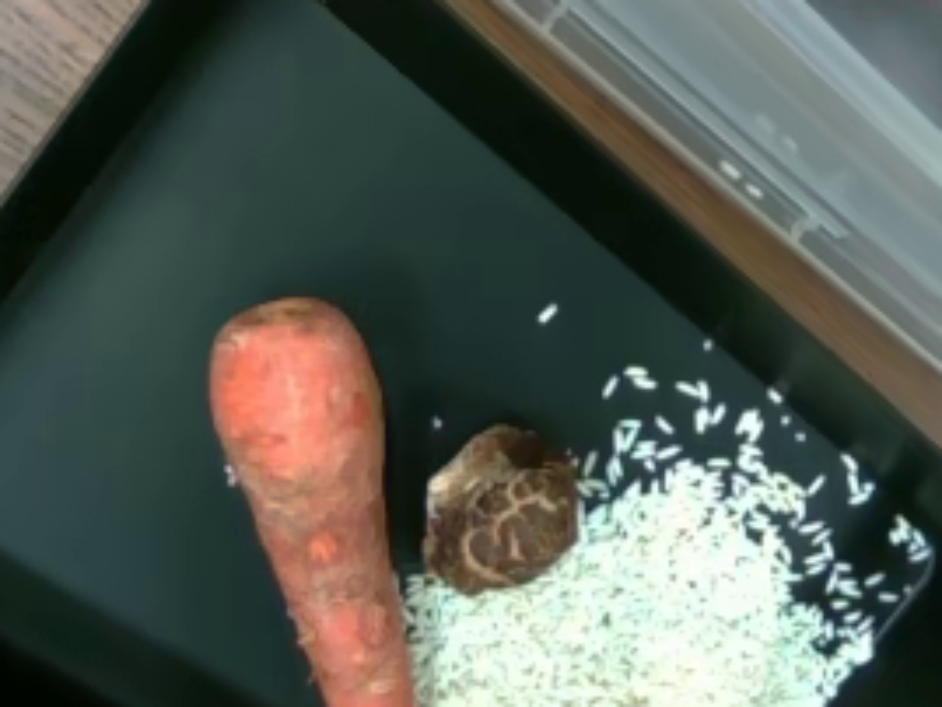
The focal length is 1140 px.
**Hey, can you tell me if the brown morsel is narrower than 8 cm? (yes/no)**
Yes.

**Horizontal direction for moving the black tray located at (29,460) to the brown morsel? (left/right)**
Right.

**To reach the orange carrot, which way would the black tray located at (29,460) need to slide across the image, right or left?**
Right.

**relative to the loose rice, is the black tray located at (29,460) down or up in the photo**
Up.

**If the robot picked up the brown morsel, which horizontal direction would it need to carry it to reach the loose rice?**
Right.

